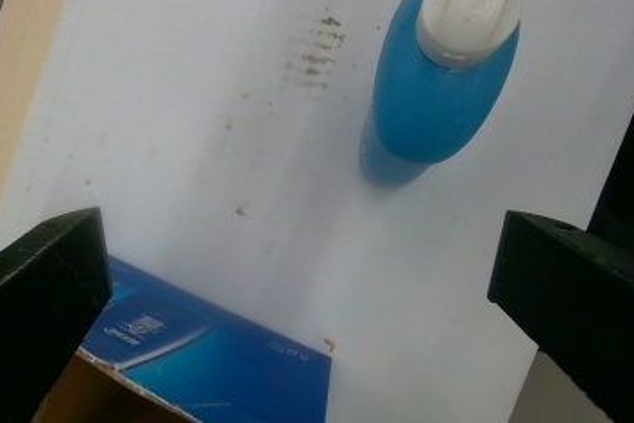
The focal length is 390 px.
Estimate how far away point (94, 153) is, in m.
0.378
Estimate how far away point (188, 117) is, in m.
0.358
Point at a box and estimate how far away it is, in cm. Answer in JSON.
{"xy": [176, 362], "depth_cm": 22.2}
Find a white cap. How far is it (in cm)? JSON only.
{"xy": [466, 20], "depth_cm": 13.1}
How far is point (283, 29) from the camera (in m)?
0.341
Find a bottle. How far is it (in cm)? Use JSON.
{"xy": [450, 42], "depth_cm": 13.6}
